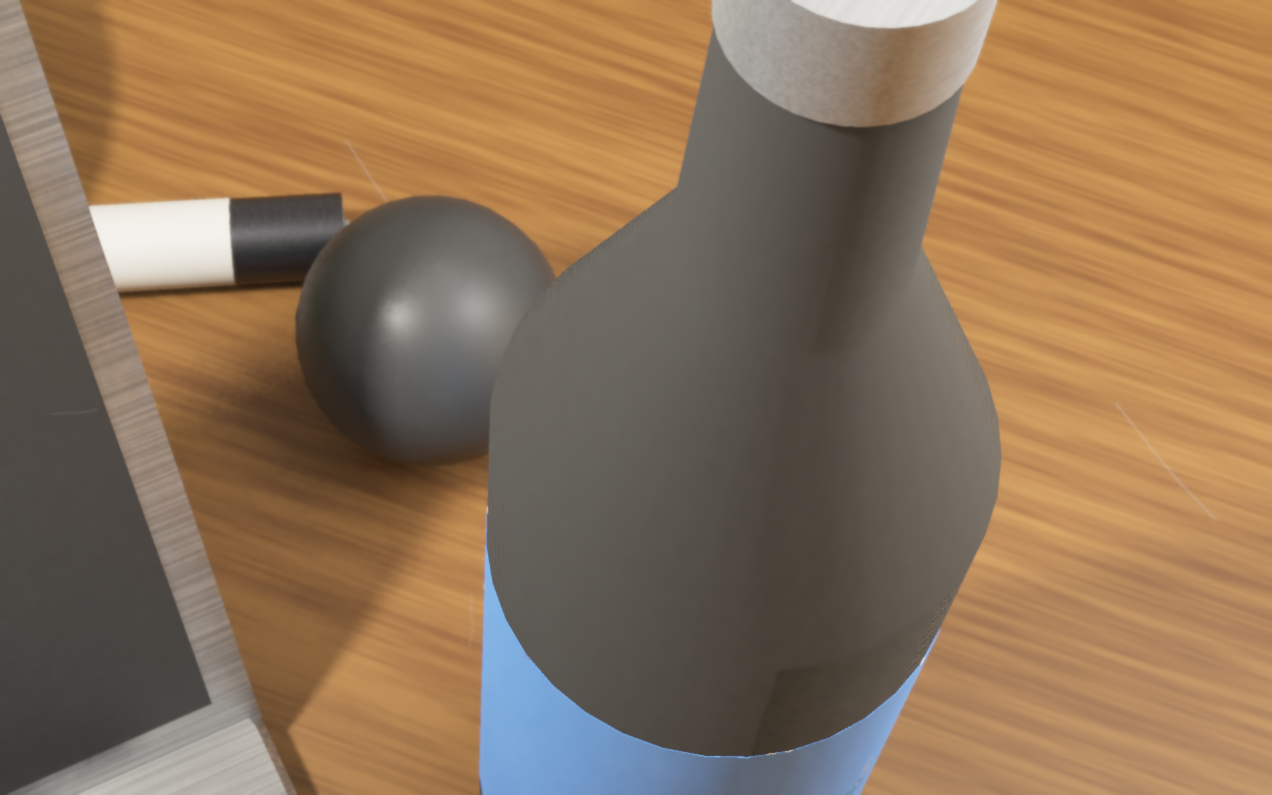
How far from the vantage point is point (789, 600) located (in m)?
0.307

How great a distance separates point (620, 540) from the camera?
1.008ft

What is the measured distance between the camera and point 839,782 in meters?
0.379

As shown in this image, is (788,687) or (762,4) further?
(788,687)

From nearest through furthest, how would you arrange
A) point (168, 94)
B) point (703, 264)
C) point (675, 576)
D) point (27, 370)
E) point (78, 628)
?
point (703, 264) → point (675, 576) → point (27, 370) → point (78, 628) → point (168, 94)

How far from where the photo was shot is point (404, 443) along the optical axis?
0.498m

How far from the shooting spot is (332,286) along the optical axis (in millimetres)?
493

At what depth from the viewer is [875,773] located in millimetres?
505

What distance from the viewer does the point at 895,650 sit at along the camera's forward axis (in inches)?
12.85

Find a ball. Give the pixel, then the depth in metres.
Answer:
(415,325), 0.484 metres

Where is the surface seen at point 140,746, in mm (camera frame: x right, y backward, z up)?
(-105, -478, -74)

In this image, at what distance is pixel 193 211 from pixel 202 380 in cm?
4.0

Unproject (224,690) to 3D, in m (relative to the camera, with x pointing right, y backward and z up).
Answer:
(-0.088, -0.480, -0.062)

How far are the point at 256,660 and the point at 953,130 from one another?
228 mm

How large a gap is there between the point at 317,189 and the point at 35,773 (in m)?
0.171

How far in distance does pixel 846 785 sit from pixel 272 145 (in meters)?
0.262

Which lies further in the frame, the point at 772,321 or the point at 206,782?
the point at 206,782

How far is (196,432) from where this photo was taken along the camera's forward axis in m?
0.534
